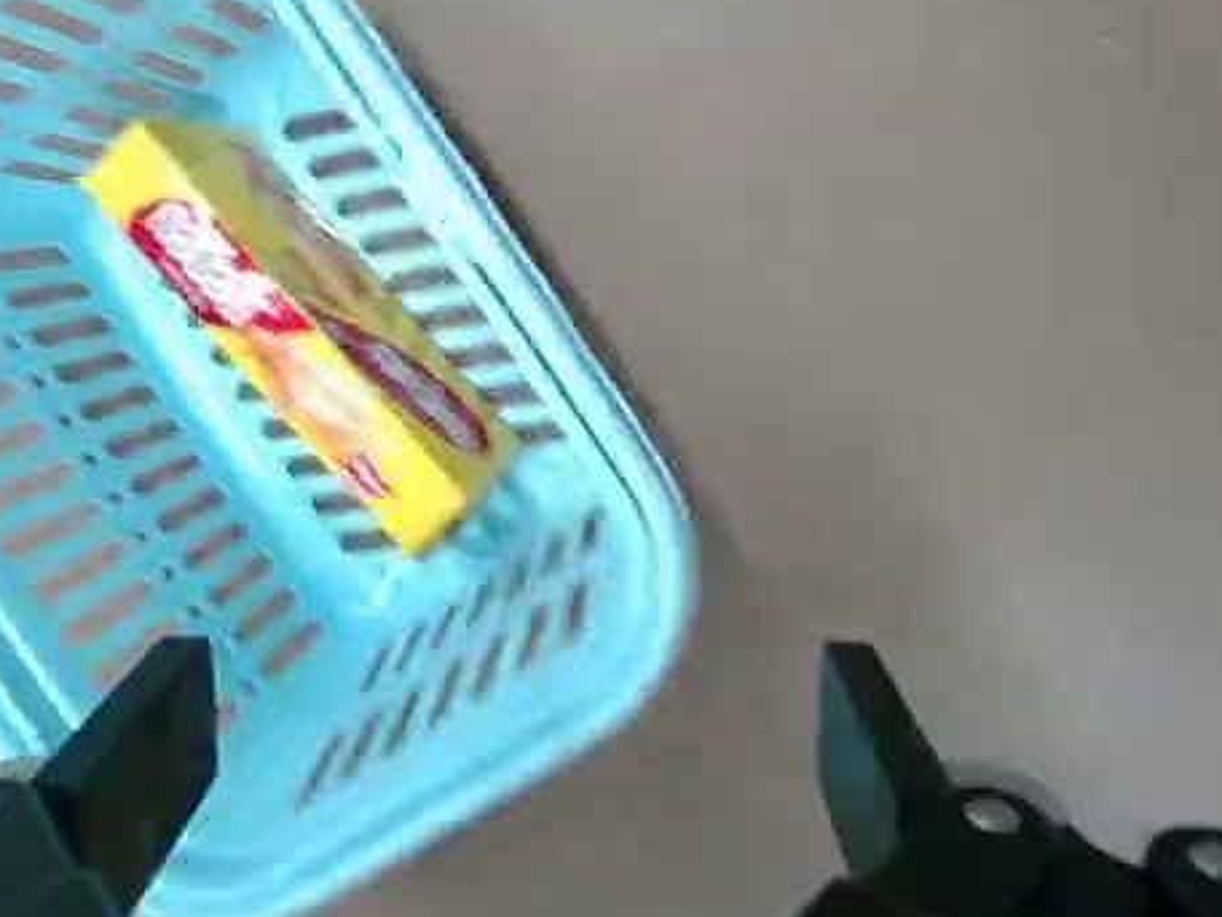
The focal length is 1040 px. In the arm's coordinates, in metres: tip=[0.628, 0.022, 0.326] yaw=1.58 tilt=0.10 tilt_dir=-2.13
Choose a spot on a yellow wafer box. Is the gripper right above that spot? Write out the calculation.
Yellow wafer box: pixel (301, 317)
Where the gripper would land: (604, 454)
Offset right in the picture ≈ -0.125 m
Offset up in the picture ≈ 0.034 m
Picture right, in the arm's axes = (cos(yaw), sin(yaw)) = (cos(1.58), sin(1.58)) = (-0.009, 1.000)
Picture up, in the arm's axes = (-sin(yaw), cos(yaw)) = (-1.000, -0.009)
Move = offset right × picture right + offset up × picture up = -0.125 × (-0.009, 1.000) + 0.034 × (-1.000, -0.009) = (-0.033, -0.125) m
Goal = tip + move = (0.628, 0.022) + (-0.033, -0.125) = (0.595, -0.103) m
Distance to move = √((-0.033)² + (-0.125)²) = 0.129 m
Lined up (within 0.02 m)? 0.129 ≥ 0.02, so no
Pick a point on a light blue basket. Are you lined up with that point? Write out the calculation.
Light blue basket: pixel (33, 454)
Where the gripper would land: (604, 454)
Offset right in the picture ≈ -0.230 m
Offset up in the picture ≈ -0.019 m
Picture right, in the arm's axes = (cos(yaw), sin(yaw)) = (cos(1.58), sin(1.58)) = (-0.009, 1.000)
Picture up, in the arm's axes = (-sin(yaw), cos(yaw)) = (-1.000, -0.009)
Move = offset right × picture right + offset up × picture up = -0.230 × (-0.009, 1.000) + (-0.019) × (-1.000, -0.009) = (0.021, -0.230) m
Goal = tip + move = (0.628, 0.022) + (0.021, -0.230) = (0.649, -0.208) m
Distance to move = √(0.021² + (-0.230)²) = 0.231 m
Lined up (within 0.02 m)? 0.231 ≥ 0.02, so no
